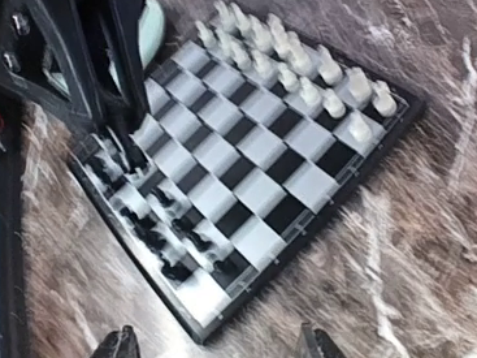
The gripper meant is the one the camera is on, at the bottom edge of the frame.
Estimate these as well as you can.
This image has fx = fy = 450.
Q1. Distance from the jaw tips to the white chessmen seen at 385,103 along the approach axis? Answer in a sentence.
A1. The forward distance from the fingertips along the gripper's pointing direction to the white chessmen seen at 385,103 is 278 millimeters.

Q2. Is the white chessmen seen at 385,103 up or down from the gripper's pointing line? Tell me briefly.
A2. The gripper should go down.

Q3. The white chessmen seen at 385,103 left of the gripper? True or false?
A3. False

